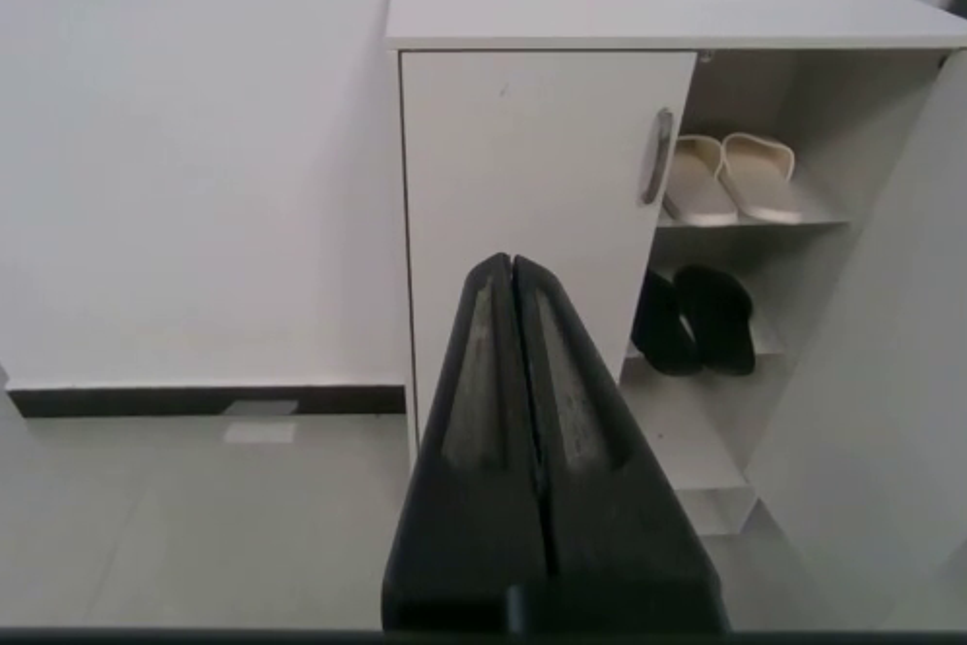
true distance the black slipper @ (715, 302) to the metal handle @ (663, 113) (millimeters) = 410
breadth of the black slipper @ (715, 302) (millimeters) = 91
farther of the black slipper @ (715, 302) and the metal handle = black slipper
